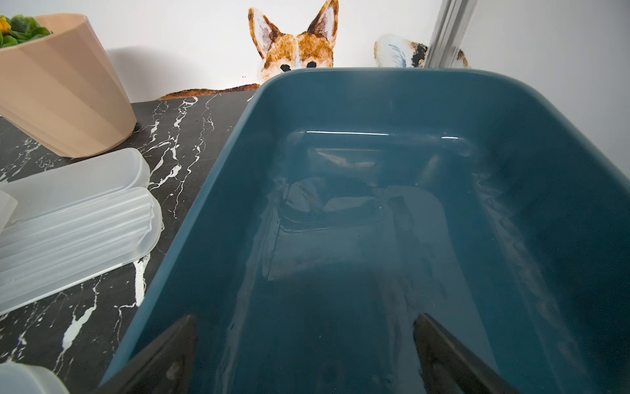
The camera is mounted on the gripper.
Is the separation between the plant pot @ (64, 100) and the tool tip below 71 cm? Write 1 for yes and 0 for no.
1
